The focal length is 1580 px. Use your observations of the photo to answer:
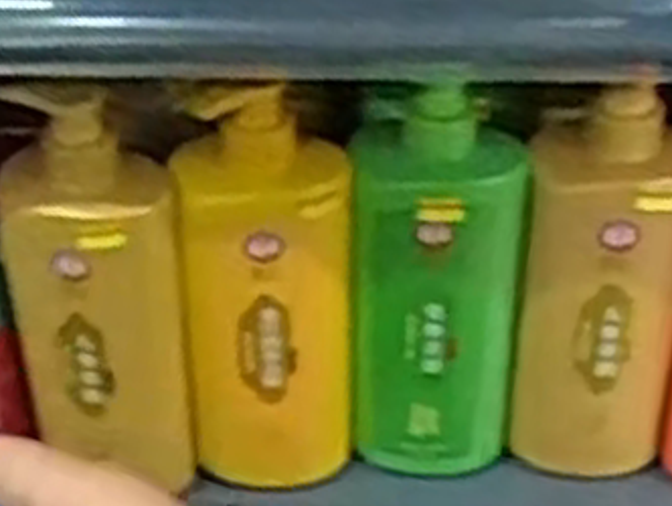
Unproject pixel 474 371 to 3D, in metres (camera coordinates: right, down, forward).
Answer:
(0.072, 0.061, 0.820)

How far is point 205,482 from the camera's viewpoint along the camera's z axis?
2.793ft

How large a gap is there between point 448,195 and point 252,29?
15.0cm

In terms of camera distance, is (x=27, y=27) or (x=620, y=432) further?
(x=620, y=432)

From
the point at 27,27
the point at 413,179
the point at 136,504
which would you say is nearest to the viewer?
the point at 136,504

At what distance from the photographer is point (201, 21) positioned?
647 millimetres

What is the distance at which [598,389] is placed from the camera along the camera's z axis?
2.728 feet

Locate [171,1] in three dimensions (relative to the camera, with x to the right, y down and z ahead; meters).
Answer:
(-0.068, -0.103, 0.645)

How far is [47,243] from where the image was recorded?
0.744m

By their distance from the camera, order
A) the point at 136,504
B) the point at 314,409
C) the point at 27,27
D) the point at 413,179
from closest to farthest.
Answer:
the point at 136,504 → the point at 27,27 → the point at 413,179 → the point at 314,409

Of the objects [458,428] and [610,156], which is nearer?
[610,156]

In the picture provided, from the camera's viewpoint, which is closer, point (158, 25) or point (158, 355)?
point (158, 25)

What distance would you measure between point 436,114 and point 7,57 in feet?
0.704

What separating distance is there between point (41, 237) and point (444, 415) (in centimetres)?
23.8

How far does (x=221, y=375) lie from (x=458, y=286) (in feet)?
0.431

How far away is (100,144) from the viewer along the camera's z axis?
0.726m

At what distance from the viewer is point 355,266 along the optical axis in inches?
30.41

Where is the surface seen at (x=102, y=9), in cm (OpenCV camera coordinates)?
(-9.6, -10.0, 64.6)

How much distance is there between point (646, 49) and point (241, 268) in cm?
22.2

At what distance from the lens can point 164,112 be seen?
2.508 ft

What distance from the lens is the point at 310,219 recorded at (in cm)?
75.0

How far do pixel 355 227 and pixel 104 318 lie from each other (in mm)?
131

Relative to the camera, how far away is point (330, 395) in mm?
820
